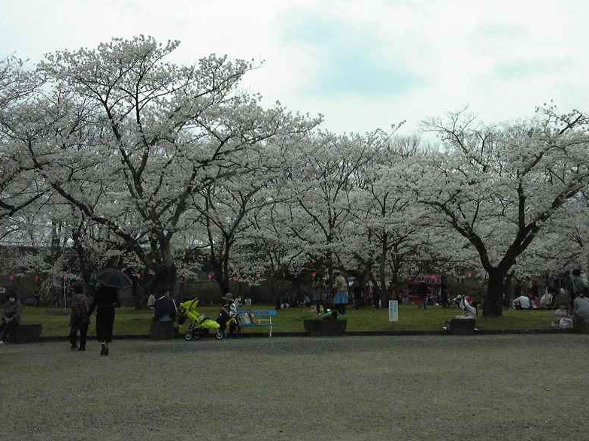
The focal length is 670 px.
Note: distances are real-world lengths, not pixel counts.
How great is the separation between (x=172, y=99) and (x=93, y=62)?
2602 mm

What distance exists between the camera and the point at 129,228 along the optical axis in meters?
28.3

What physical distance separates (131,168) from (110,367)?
10436 mm

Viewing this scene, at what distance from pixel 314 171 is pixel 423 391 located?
25687mm

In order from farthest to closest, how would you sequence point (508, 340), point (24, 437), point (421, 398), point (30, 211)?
point (30, 211) > point (508, 340) > point (421, 398) > point (24, 437)

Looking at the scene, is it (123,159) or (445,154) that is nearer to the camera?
(123,159)

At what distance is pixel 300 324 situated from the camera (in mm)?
20845

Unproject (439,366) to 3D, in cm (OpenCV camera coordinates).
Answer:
(231, 233, 1080)

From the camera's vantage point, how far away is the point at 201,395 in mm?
8165

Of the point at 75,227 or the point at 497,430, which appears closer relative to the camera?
the point at 497,430

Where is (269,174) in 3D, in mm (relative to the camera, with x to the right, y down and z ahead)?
(-889, -1639, 24053)

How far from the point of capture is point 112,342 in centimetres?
1704

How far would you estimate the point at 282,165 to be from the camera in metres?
23.2

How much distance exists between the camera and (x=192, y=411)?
714 centimetres

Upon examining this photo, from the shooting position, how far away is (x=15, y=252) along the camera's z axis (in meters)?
40.4

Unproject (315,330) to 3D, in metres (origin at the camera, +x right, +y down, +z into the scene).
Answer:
(0.58, 3.07, 18.76)

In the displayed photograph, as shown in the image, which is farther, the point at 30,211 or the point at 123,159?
the point at 30,211

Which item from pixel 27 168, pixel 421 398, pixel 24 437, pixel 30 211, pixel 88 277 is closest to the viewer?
pixel 24 437

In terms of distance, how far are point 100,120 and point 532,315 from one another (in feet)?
55.8

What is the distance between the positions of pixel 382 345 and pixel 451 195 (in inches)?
359

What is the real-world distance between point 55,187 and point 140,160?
333 centimetres

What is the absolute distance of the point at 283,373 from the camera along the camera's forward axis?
10.3 metres

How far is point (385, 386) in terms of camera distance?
8786 millimetres
